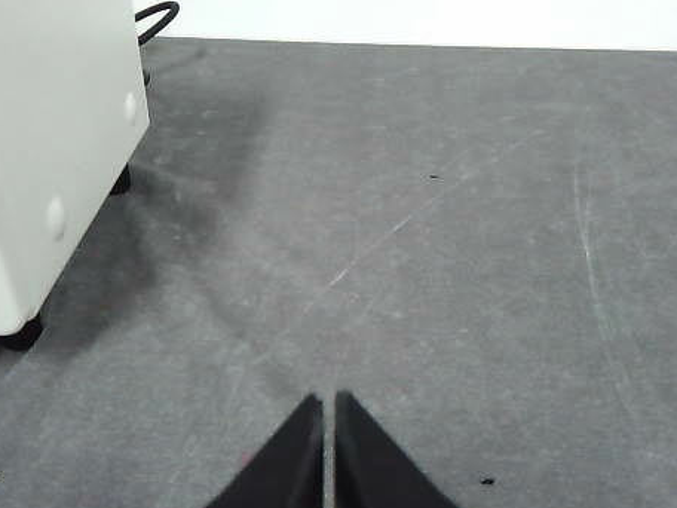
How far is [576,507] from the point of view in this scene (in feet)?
0.790

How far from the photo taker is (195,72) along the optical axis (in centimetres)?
60.1

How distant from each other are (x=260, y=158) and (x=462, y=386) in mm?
239

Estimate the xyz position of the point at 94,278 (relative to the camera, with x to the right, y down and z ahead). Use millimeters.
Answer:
(-125, 13, 341)

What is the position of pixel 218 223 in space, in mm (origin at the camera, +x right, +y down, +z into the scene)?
(-70, -18, 391)

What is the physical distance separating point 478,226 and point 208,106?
0.833ft

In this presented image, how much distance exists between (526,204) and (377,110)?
0.170 metres

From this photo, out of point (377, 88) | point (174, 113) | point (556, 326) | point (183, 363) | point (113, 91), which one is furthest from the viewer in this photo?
point (377, 88)

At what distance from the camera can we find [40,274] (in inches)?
10.73

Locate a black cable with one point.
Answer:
(168,12)

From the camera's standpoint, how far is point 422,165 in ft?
1.517

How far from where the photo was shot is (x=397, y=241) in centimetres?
38.1

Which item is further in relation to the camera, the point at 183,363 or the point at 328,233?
the point at 328,233

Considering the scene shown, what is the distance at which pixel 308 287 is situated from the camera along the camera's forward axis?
343 millimetres

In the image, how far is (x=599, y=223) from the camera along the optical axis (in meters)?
0.406

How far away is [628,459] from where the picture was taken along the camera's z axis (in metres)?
0.260

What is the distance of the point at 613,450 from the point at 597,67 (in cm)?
48.2

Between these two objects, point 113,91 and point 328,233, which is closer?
point 113,91
